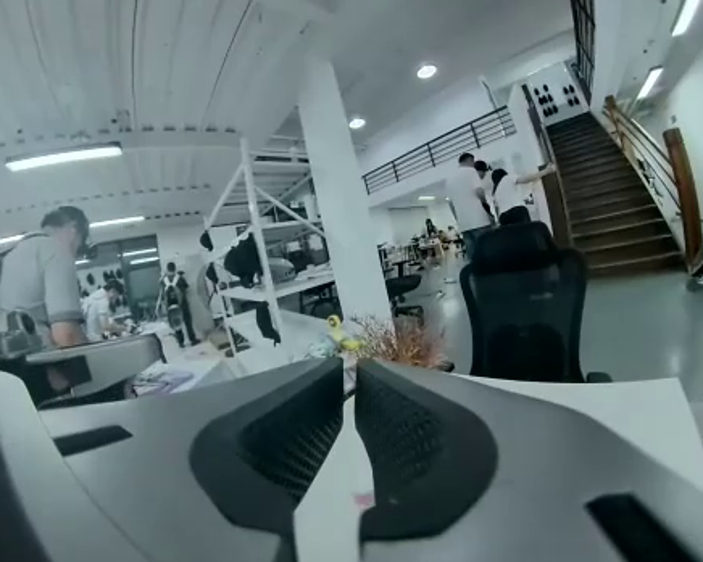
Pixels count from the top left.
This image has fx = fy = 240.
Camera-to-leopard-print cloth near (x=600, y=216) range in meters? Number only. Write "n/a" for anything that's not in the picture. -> n/a
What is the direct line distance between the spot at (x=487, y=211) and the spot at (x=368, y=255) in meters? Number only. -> 1.64
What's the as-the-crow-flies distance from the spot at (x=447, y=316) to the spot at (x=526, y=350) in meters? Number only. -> 1.69
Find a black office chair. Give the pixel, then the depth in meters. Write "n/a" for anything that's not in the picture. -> (x=521, y=295), 0.83 m
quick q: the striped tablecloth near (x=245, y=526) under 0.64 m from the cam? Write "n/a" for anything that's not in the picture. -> n/a
